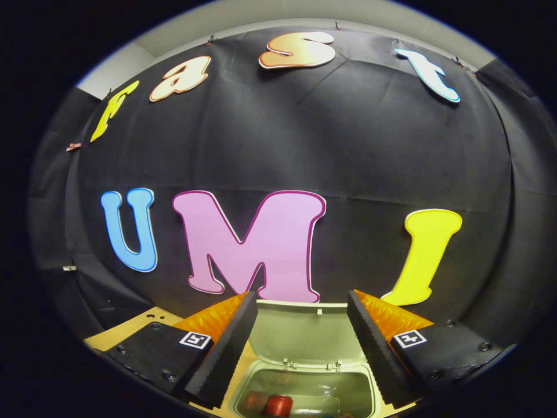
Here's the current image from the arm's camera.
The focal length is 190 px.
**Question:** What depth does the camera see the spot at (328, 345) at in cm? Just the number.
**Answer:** 16.7

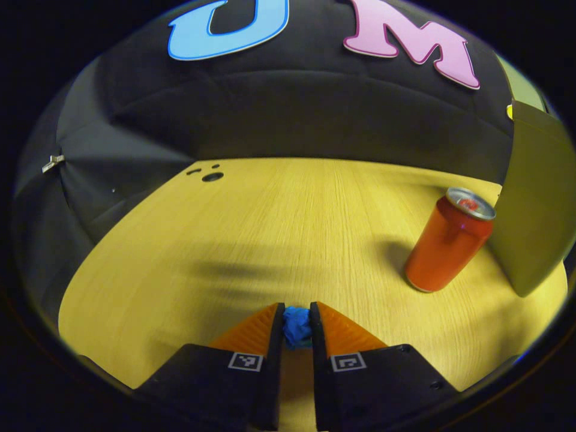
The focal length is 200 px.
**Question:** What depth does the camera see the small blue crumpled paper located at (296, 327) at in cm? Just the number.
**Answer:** 10.6

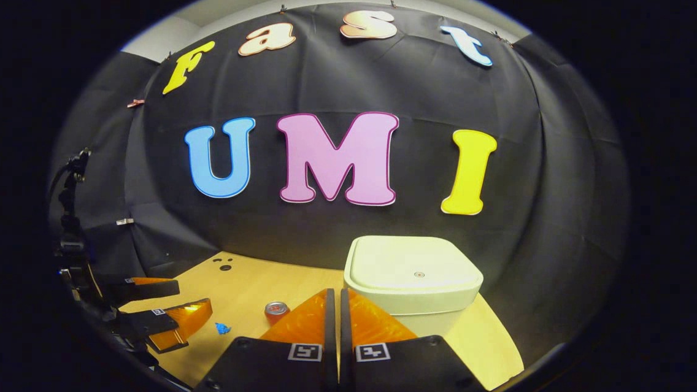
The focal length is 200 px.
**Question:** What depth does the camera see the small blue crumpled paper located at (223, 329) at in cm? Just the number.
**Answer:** 31.1

